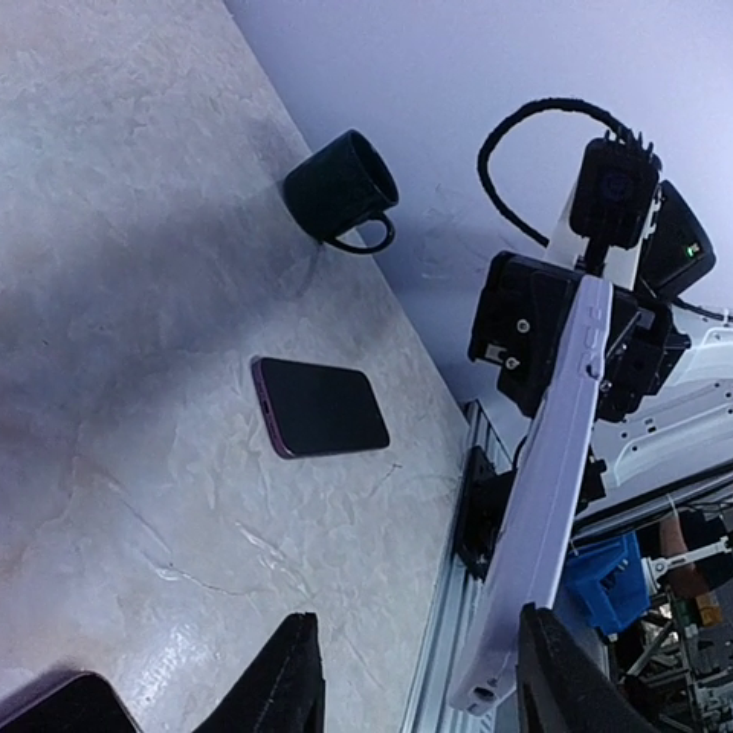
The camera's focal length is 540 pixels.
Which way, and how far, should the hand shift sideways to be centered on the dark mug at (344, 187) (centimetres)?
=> In the left-right direction, the dark mug at (344, 187) is displaced from the claw by 6.2 centimetres left.
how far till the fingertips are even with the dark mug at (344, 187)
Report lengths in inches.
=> Along the gripper's pointing direction, the dark mug at (344, 187) lies ahead of the fingertips by 17.4 inches.
